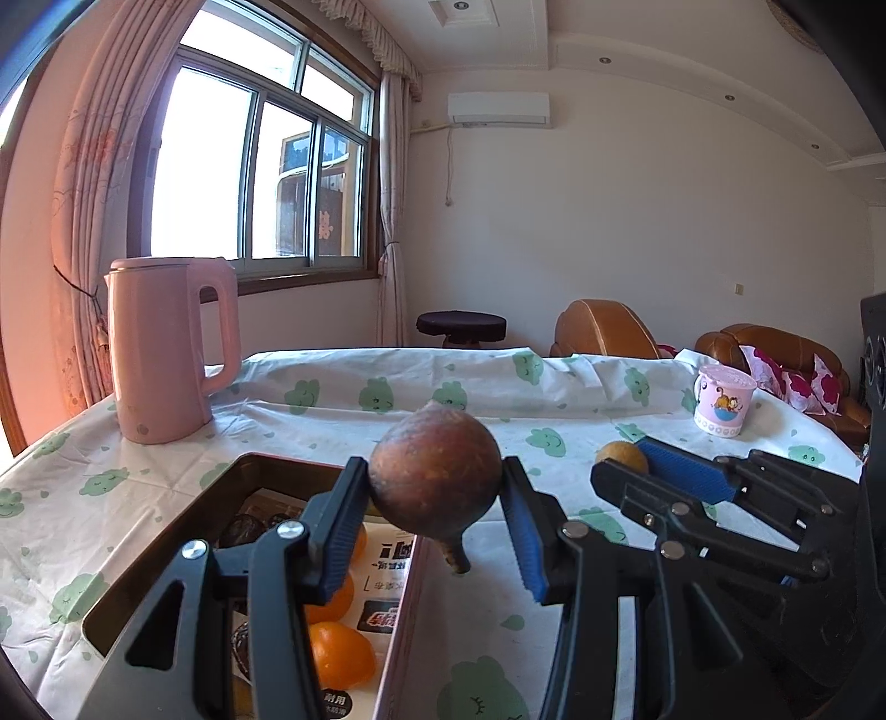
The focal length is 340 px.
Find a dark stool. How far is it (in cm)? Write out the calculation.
Location: (460, 327)
Opposite edges: (416, 327), (505, 332)
Size in pixels = √((505 − 416)² + (332 − 327)²) = 89 px
True size ≈ 57.4 cm
Depth = focal length × true size / size in pixels = 340 × 57.4 / 89 = 219.3 cm
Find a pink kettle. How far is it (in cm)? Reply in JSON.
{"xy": [165, 348], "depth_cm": 29.4}
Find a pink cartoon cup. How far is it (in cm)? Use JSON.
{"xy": [723, 399], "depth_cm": 33.8}
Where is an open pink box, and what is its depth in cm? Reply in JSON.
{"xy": [165, 531], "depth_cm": 13.8}
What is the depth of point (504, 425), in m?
0.398
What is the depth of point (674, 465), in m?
0.122
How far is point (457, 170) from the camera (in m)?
2.260
